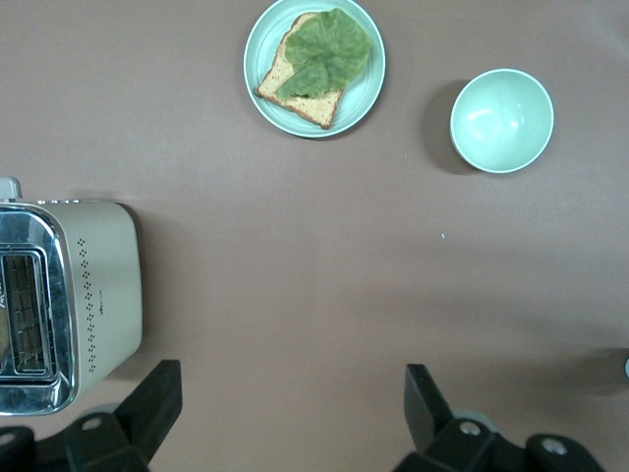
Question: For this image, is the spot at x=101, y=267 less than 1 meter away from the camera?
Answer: Yes.

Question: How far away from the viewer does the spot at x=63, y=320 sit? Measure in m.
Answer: Approximately 0.434 meters.

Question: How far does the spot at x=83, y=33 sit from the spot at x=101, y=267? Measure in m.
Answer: Approximately 0.356 meters.

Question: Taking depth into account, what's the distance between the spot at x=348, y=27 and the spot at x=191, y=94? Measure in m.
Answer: Approximately 0.248 meters.

